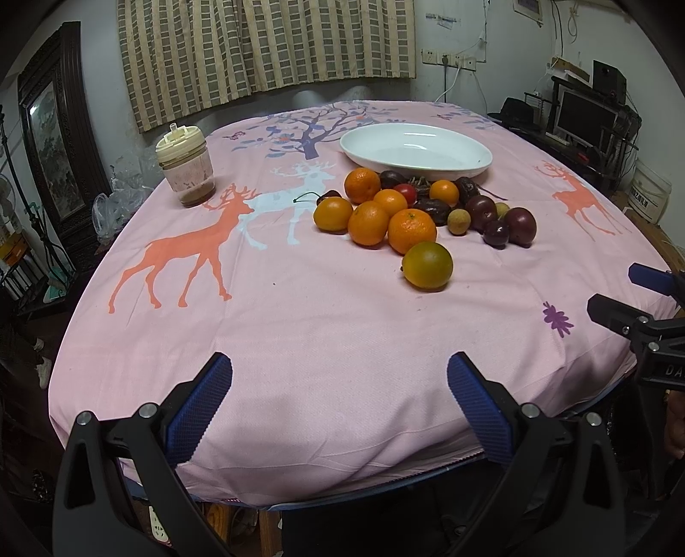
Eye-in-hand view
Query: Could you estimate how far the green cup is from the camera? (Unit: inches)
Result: There isn't a green cup in this view.
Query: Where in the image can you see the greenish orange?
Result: x=427, y=265
